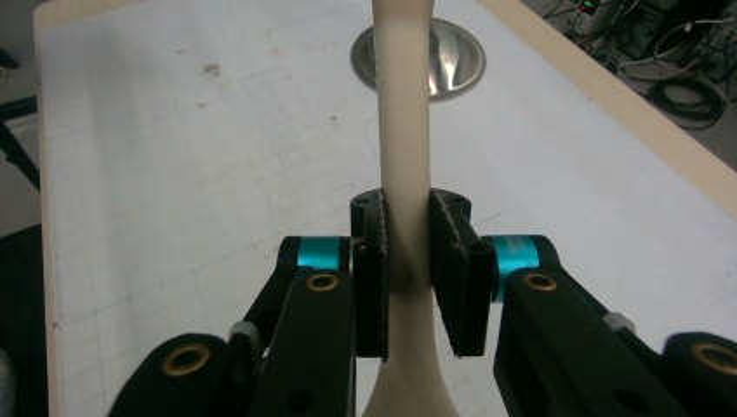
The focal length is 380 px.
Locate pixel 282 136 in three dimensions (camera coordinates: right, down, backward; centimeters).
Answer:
(-8.1, -6.8, -35.9)

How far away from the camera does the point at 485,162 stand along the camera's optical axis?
0.340 metres

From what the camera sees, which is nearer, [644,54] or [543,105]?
[543,105]

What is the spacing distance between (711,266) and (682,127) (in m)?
1.280

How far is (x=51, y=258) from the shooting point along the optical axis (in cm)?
29.3

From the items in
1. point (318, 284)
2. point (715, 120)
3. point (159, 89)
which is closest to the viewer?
point (318, 284)

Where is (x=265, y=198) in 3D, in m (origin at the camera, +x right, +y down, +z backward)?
(-0.087, -0.008, -0.320)

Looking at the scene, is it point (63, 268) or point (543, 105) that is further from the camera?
point (543, 105)

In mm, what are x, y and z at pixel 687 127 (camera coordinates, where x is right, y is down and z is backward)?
(1064, -267, -1249)

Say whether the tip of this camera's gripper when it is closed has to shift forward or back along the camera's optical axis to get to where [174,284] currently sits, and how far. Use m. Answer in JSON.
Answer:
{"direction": "forward", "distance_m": 0.168}

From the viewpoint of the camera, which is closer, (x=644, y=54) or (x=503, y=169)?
(x=503, y=169)

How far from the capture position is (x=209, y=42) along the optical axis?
0.436 m

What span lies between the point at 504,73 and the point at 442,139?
0.122 meters

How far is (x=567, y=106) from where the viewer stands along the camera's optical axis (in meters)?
0.377

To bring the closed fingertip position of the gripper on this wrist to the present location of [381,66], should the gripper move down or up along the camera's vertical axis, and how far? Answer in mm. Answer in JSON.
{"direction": "up", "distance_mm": 41}

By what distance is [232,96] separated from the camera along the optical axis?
1.273 ft

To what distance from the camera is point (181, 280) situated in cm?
28.2

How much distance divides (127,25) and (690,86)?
1.717m

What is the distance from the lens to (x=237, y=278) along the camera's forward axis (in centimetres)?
28.3

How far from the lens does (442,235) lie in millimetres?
90

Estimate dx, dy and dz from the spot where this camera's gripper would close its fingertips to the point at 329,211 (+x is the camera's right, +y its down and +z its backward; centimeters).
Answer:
(-4.1, -0.4, -20.1)

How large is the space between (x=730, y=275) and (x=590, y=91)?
8.16 inches

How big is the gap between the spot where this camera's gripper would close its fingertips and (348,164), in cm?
23.3

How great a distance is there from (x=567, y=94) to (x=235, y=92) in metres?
0.343

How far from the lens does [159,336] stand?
261mm

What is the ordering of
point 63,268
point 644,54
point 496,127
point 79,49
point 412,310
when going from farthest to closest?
point 644,54, point 79,49, point 496,127, point 63,268, point 412,310

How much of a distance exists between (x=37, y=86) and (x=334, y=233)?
0.375 meters
